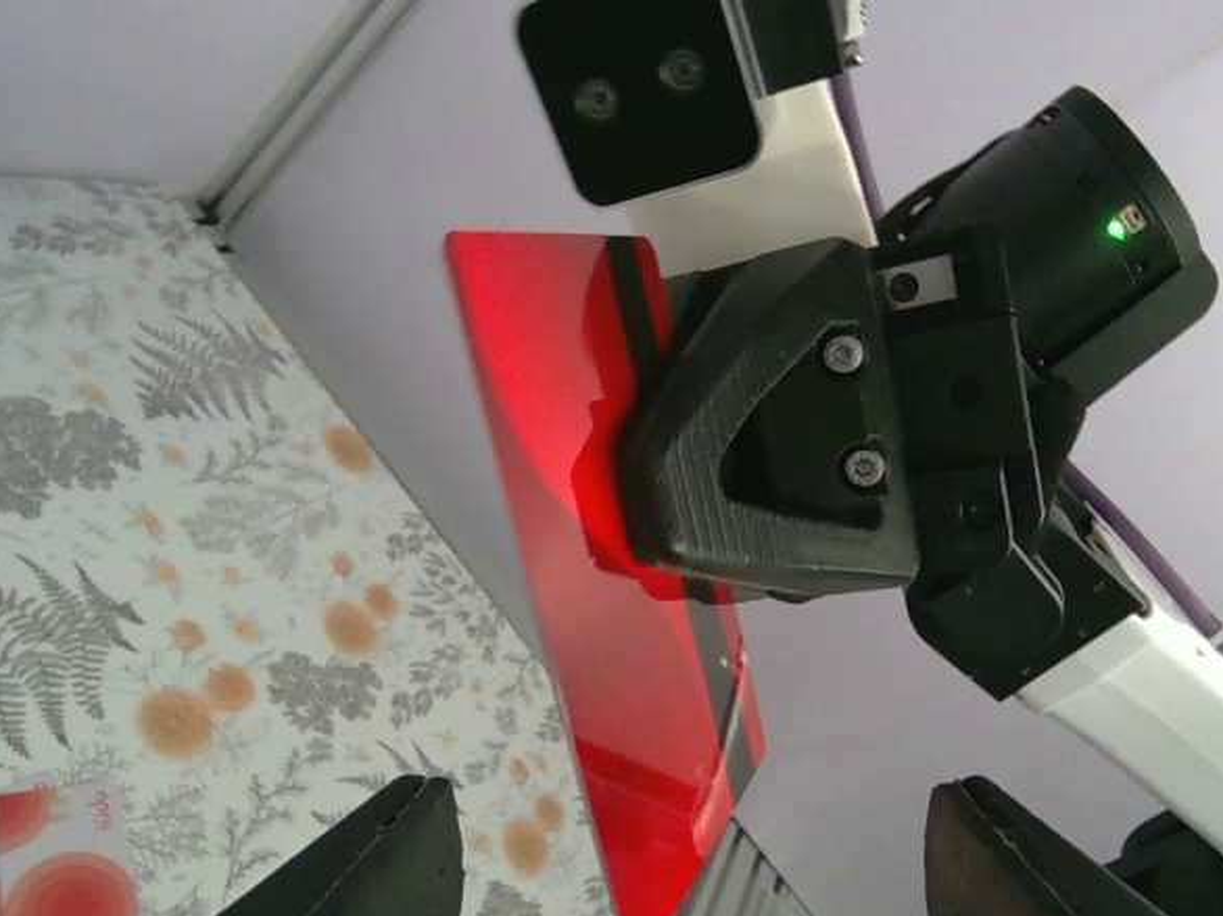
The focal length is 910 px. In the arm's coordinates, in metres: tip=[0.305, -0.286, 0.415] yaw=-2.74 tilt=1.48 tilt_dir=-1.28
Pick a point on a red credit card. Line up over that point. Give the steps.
Red credit card: at (562, 297)
Where the gripper would land: below the image
Offset right in the image ≈ -0.041 m
Offset up in the image ≈ 0.047 m
Image right, in the arm's axes = (cos(yaw), sin(yaw)) = (cos(-2.74), sin(-2.74)) = (-0.920, -0.391)
Image up, in the arm's axes = (-sin(yaw), cos(yaw)) = (0.391, -0.920)
Move = offset right × image right + offset up × image up = -0.041 × (-0.920, -0.391) + 0.047 × (0.391, -0.920) = (0.056, -0.027) m
New position = tip + move = (0.305, -0.286) + (0.056, -0.027) = (0.361, -0.313) m
Distance to move = √(0.056² + (-0.027)²) = 0.062 m
Lined up to begin with (within 0.02 m)? 0.062 ≥ 0.02, so no
